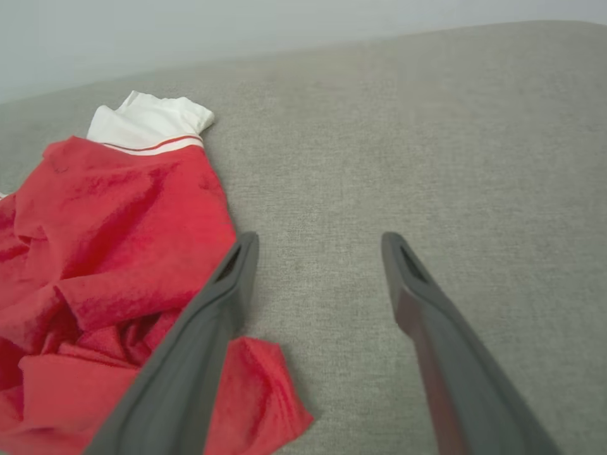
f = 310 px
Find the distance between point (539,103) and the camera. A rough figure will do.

0.25 m.

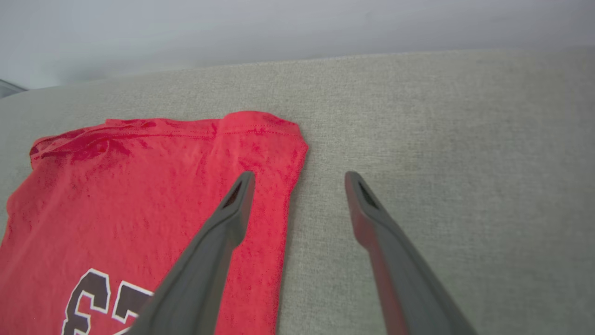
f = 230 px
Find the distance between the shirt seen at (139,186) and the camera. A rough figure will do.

0.21 m.

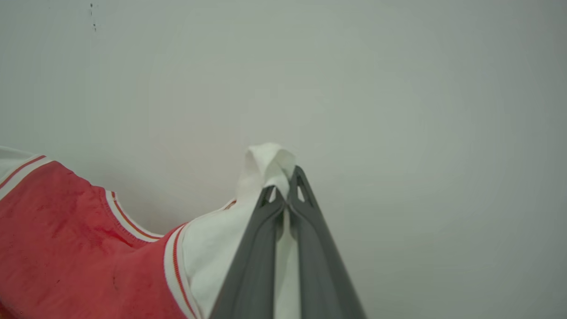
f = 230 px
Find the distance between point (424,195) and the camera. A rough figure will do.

0.28 m.

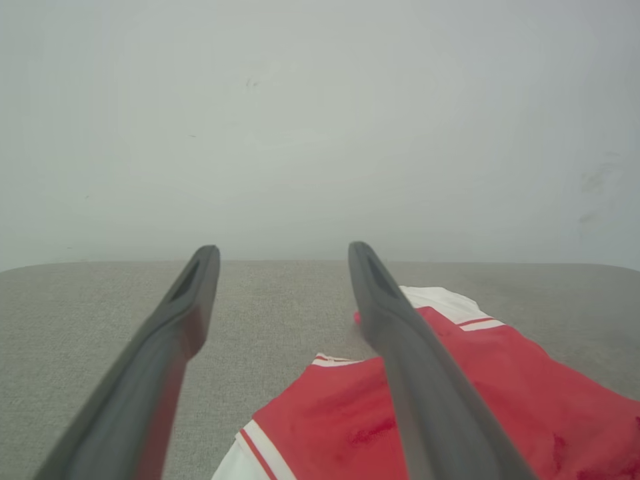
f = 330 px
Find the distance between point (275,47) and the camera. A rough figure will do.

0.53 m.

